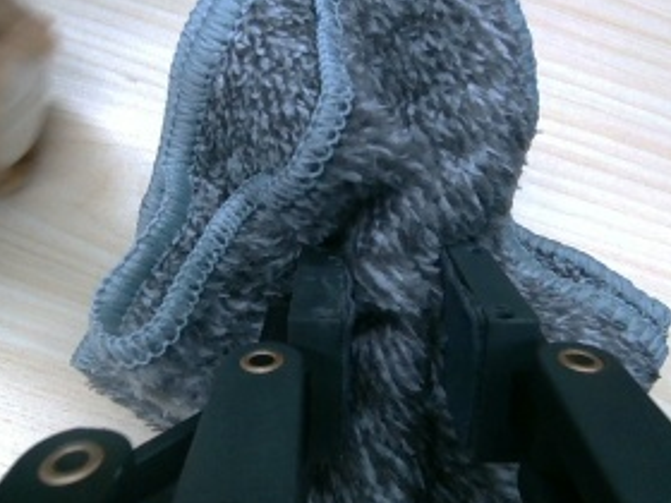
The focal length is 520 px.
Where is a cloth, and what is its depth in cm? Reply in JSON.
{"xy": [377, 137], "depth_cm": 9.1}
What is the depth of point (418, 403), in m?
0.090
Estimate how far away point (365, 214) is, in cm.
9.5
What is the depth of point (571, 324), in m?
0.113
